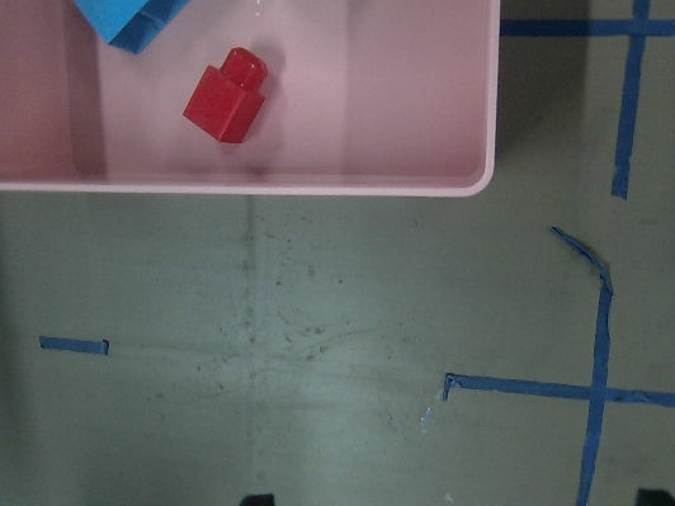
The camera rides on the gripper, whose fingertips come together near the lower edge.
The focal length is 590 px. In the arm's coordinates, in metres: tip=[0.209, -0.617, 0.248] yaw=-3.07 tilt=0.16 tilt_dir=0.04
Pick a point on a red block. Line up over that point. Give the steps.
Red block: pixel (223, 105)
Where the gripper would land: (486, 336)
Offset right in the picture: about -0.164 m
Offset up in the picture: about 0.157 m
Picture right, in the arm's axes = (cos(yaw), sin(yaw)) = (cos(-3.07), sin(-3.07)) = (-0.997, -0.072)
Picture up, in the arm's axes = (-sin(yaw), cos(yaw)) = (0.072, -0.997)
Move = offset right * picture right + offset up * picture up = -0.164 * (-0.997, -0.072) + 0.157 * (0.072, -0.997) = (0.175, -0.145) m
Target = tip + move = (0.209, -0.617) + (0.175, -0.145) = (0.384, -0.762) m
Length of the move = sqrt(0.175^2 + (-0.145)^2) = 0.227 m
Already lined up (within 0.02 m)? 0.227 >= 0.02, so no
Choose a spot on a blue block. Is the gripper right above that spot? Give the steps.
Blue block: pixel (128, 17)
Where the gripper would land: (486, 336)
Offset right in the picture: about -0.220 m
Offset up in the picture: about 0.213 m
Picture right, in the arm's axes = (cos(yaw), sin(yaw)) = (cos(-3.07), sin(-3.07)) = (-0.997, -0.072)
Picture up, in the arm's axes = (-sin(yaw), cos(yaw)) = (0.072, -0.997)
Move = offset right * picture right + offset up * picture up = -0.220 * (-0.997, -0.072) + 0.213 * (0.072, -0.997) = (0.235, -0.197) m
Target = tip + move = (0.209, -0.617) + (0.235, -0.197) = (0.444, -0.814) m
Length of the move = sqrt(0.235^2 + (-0.197)^2) = 0.307 m
Lined up (within 0.02 m)? 0.307 >= 0.02, so no
